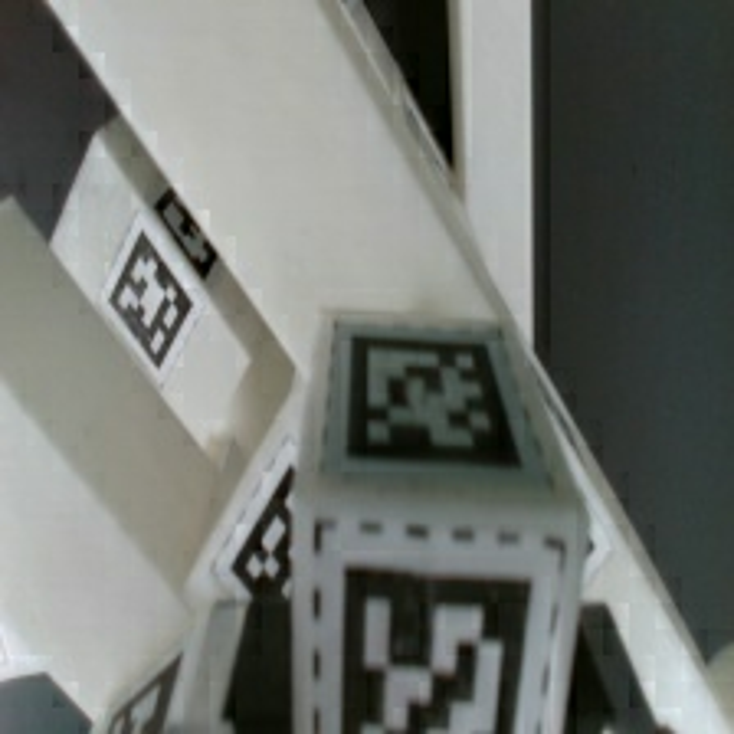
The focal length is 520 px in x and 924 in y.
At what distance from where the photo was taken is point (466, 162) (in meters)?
0.158

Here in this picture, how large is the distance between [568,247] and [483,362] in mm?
137

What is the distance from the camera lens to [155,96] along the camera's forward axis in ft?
0.289

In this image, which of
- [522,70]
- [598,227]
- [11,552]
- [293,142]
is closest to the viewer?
[293,142]

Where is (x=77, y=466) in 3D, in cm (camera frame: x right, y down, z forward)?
(-6.1, 1.2, 10.7)

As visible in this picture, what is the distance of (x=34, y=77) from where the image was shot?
7.22 inches

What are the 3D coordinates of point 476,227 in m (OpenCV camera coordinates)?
(0.033, -0.024, 0.163)

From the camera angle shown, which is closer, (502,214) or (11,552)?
(11,552)

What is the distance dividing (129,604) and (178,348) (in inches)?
2.92

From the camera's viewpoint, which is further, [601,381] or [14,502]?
[601,381]

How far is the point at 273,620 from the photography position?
75 millimetres

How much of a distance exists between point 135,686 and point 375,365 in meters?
0.079

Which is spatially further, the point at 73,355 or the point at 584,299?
the point at 584,299

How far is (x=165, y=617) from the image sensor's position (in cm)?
11.2

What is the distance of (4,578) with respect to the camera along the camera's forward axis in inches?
4.36

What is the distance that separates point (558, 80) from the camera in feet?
0.599

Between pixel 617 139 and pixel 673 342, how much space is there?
53 mm

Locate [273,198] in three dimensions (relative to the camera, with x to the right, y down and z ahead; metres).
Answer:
(-0.017, -0.016, 0.091)

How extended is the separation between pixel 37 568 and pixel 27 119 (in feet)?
0.389

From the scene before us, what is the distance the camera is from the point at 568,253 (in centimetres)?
19.6

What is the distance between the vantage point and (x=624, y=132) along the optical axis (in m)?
0.187

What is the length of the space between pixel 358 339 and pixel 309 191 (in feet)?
0.073

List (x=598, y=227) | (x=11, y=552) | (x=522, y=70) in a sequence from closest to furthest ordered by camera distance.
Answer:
1. (x=11, y=552)
2. (x=522, y=70)
3. (x=598, y=227)
